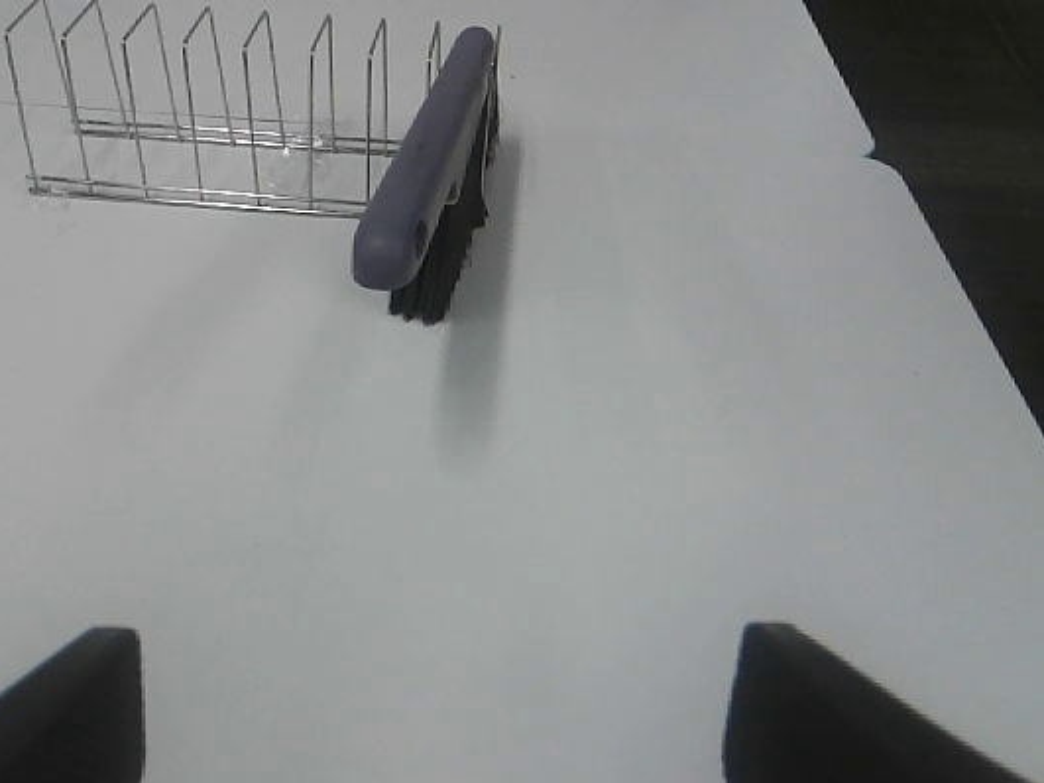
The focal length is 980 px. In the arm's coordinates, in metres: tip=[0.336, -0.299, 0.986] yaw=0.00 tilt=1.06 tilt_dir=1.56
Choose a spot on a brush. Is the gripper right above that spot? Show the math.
Brush: at (431, 170)
Spot straight below the gripper: below the picture
Offset right in the picture ~ 0.008 m
Offset up in the picture ~ 0.325 m
Picture right, in the arm's axes = (cos(yaw), sin(yaw)) = (cos(0.00), sin(0.00)) = (1.000, 0.000)
Picture up, in the arm's axes = (-sin(yaw), cos(yaw)) = (0.000, 1.000)
Move = offset right * picture right + offset up * picture up = 0.008 * (1.000, 0.000) + 0.325 * (0.000, 1.000) = (0.008, 0.325) m
Goal = tip + move = (0.336, -0.299) + (0.008, 0.325) = (0.344, 0.026) m
Length of the move = sqrt(0.008**2 + 0.325**2) = 0.325 m
Lined up (within 0.02 m)? 0.325 >= 0.02, so no
